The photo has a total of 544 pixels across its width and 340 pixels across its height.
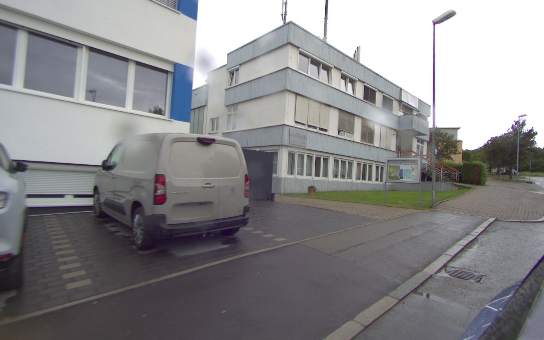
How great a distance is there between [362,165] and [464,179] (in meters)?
12.1

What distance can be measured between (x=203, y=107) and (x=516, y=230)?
2196 cm

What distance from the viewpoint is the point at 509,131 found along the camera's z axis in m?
38.6

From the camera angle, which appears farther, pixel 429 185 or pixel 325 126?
pixel 429 185

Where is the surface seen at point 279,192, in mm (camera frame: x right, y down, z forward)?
(668, 1472, 16676)

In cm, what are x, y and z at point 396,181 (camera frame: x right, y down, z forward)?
(544, 60, 1197)

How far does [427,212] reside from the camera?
930 cm

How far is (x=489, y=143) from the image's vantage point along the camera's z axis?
42185 millimetres

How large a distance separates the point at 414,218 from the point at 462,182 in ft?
72.8

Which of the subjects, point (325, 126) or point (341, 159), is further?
point (341, 159)

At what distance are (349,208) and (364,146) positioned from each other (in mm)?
14163

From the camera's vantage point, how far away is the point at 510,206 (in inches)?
451

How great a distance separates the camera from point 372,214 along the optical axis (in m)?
8.55

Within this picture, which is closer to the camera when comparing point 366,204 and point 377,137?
point 366,204

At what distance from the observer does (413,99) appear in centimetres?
2829

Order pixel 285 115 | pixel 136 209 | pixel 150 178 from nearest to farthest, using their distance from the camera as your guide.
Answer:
1. pixel 150 178
2. pixel 136 209
3. pixel 285 115

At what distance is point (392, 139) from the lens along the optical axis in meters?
25.9

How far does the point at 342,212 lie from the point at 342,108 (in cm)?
1383

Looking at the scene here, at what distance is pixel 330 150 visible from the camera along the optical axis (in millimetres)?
19539

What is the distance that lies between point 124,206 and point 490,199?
15.7 metres

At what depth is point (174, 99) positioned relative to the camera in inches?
338

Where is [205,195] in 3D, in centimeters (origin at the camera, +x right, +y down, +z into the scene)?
(-96, 42, 429)

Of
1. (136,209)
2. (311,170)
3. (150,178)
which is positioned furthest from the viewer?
(311,170)
